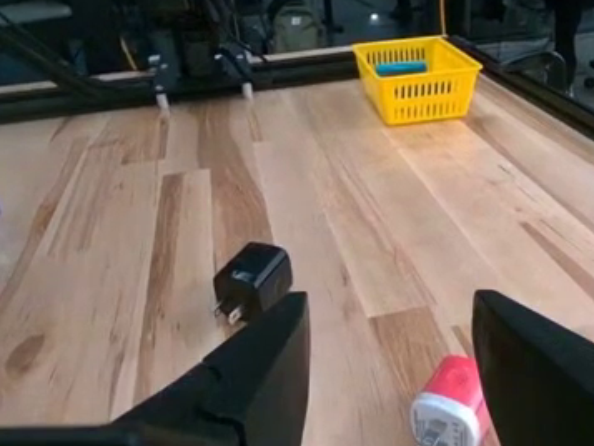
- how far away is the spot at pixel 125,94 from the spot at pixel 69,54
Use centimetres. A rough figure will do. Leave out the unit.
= 56
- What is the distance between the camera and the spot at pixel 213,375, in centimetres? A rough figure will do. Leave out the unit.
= 7
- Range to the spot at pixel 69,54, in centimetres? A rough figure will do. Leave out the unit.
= 120
